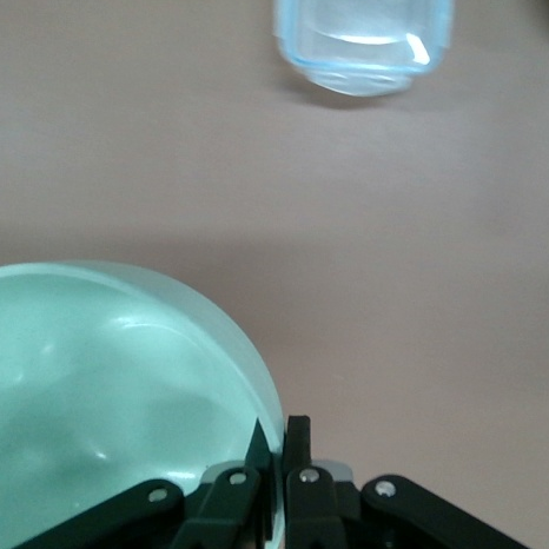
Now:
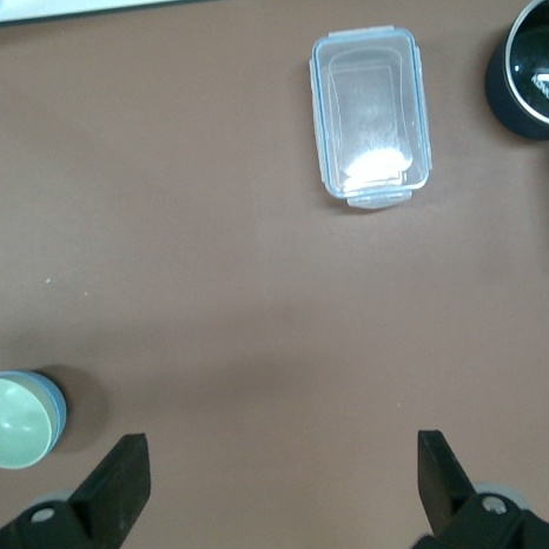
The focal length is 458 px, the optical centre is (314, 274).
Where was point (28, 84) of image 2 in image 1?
out of view
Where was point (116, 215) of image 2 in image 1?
out of view
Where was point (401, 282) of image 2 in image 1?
[371, 214]
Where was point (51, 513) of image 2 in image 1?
on the gripper
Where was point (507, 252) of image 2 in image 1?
[523, 198]
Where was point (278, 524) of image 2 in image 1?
hidden
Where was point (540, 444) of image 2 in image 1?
[508, 453]
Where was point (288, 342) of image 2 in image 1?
[202, 270]
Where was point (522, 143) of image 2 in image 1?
out of view
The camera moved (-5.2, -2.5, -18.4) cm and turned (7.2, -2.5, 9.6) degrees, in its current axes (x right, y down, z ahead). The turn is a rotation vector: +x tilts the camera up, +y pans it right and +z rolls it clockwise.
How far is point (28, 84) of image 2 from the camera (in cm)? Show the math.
Same point in image 1: out of view, so can't triangulate
Depth by eye ~ 64.6 cm
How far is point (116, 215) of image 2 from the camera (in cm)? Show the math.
Same point in image 1: out of view, so can't triangulate
Depth by eye ~ 65.5 cm
